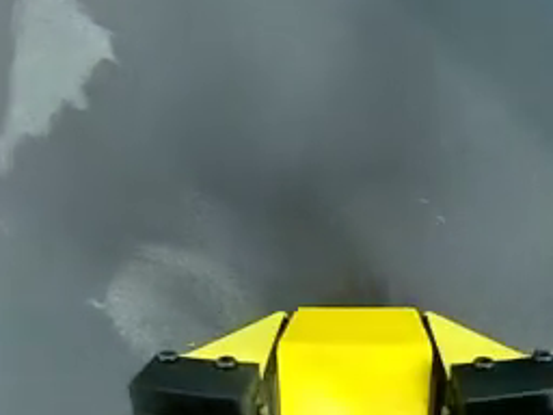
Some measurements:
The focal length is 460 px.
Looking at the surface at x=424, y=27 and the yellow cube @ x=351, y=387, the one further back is the surface at x=424, y=27.
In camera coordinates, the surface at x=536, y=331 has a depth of 11.0 cm.
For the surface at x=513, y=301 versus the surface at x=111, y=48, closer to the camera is the surface at x=513, y=301.
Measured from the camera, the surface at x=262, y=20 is 12.7 cm away.
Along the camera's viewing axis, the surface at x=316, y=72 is 12.3 cm out.
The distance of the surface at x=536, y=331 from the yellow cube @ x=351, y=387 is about 5.9 cm.
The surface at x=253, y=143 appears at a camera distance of 12.8 cm.
